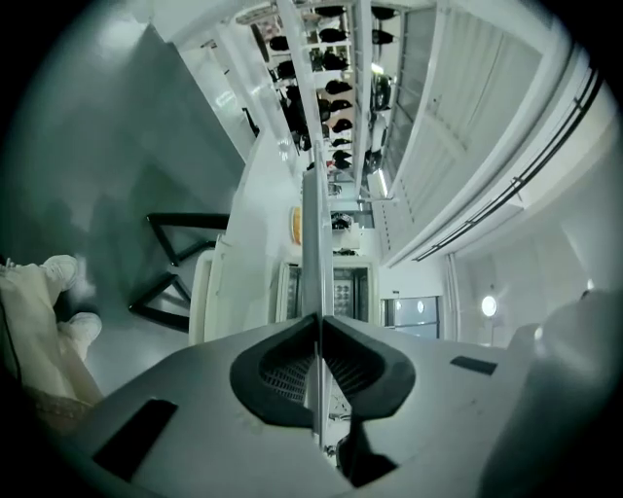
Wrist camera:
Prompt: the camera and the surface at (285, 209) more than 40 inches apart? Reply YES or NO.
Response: NO.

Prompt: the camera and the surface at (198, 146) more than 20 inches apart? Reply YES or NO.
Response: YES.

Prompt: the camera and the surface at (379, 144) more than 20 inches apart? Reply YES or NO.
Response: YES.

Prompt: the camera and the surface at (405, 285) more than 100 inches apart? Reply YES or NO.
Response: YES.

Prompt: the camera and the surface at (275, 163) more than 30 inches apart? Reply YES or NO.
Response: NO.

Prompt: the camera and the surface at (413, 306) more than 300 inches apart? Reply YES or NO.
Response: NO.

